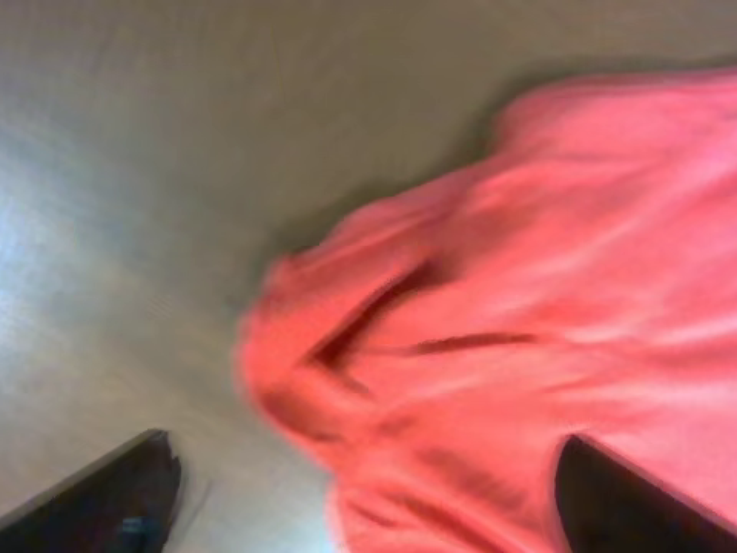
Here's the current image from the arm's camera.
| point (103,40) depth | 0.214m |
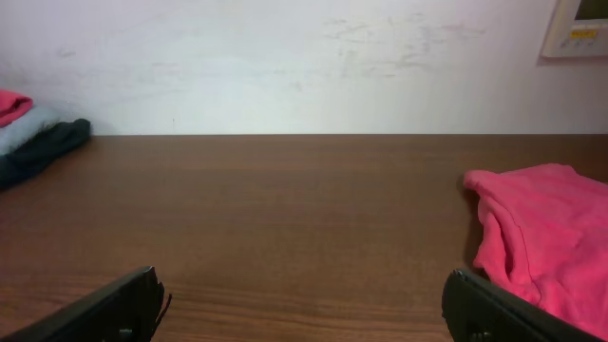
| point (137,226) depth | 0.394m |
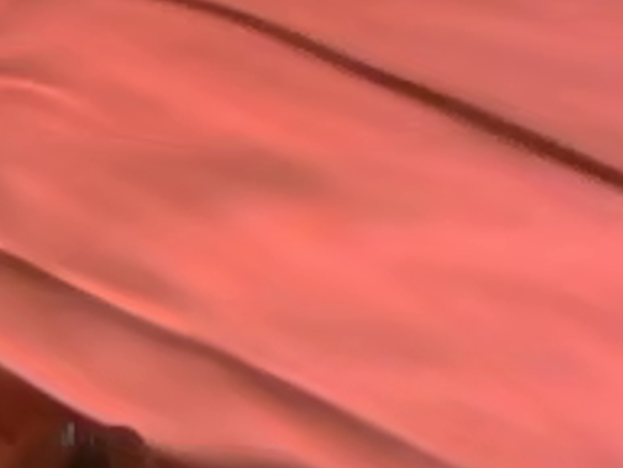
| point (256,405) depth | 0.204m |
